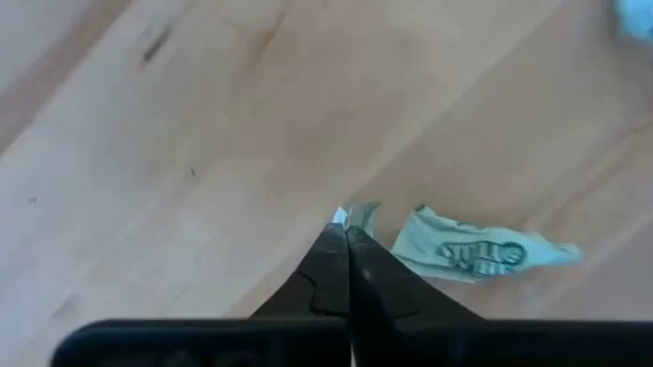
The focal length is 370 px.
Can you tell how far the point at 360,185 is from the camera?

The camera is 12.5 centimetres from the point at 360,185.

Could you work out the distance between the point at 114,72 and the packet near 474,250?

Around 12.8 centimetres, point to point.

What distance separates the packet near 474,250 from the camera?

The camera is 12.9 centimetres from the packet near 474,250.

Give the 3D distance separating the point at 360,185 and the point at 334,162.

Approximately 1.2 centimetres.

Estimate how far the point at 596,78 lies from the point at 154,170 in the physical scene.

I get 14.7 centimetres.

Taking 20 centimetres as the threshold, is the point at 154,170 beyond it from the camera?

no

